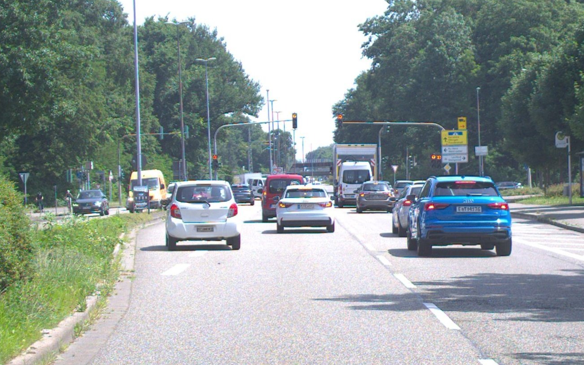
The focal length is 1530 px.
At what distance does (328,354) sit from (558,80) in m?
58.5

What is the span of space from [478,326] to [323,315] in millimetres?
1871

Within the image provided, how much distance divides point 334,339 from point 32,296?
118 inches

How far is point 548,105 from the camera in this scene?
70197 mm

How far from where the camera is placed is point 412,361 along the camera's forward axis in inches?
496

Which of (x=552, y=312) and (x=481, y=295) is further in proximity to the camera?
(x=481, y=295)

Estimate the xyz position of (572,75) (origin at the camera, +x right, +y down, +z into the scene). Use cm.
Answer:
(1271, -482, 6910)

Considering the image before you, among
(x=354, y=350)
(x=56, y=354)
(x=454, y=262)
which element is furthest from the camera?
(x=454, y=262)

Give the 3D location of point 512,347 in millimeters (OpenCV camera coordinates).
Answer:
(1995, 1484, 13776)

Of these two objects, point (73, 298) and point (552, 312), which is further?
point (552, 312)

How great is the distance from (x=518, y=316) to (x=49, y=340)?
6140 mm

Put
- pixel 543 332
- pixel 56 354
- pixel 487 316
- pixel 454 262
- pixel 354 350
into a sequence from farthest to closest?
pixel 454 262 > pixel 487 316 > pixel 543 332 > pixel 354 350 > pixel 56 354

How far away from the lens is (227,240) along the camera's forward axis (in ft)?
111

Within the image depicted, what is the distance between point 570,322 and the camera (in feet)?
53.5

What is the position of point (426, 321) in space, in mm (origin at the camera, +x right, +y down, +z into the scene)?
(1436, 1469, 16258)

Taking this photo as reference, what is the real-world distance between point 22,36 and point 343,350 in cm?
6887

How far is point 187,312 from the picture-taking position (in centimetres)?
1709

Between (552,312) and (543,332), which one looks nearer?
(543,332)

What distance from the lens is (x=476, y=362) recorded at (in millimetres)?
12672

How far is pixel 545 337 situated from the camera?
14.7 metres

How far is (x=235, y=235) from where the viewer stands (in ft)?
108

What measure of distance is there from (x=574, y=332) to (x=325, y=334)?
2.53 meters

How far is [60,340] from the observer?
13149 mm
